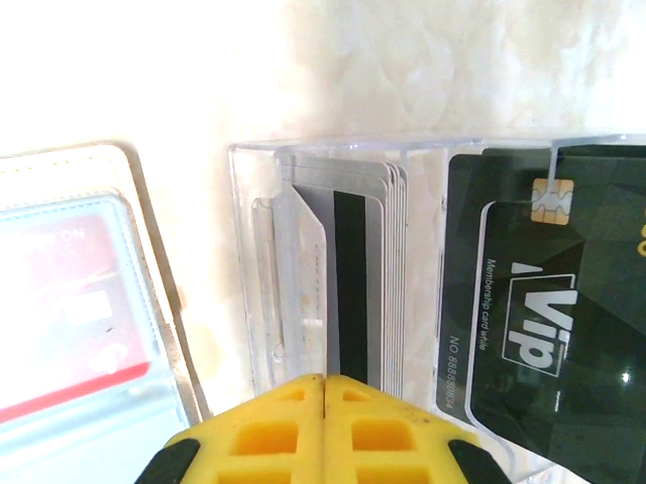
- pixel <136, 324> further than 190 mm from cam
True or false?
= False
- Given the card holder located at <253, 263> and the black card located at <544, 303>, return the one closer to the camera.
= black card
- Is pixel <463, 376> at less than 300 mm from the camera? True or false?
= True
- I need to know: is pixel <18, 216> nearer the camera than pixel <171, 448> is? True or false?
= False
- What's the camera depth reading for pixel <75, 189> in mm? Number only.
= 113
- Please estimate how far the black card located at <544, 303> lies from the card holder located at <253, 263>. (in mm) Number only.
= 92
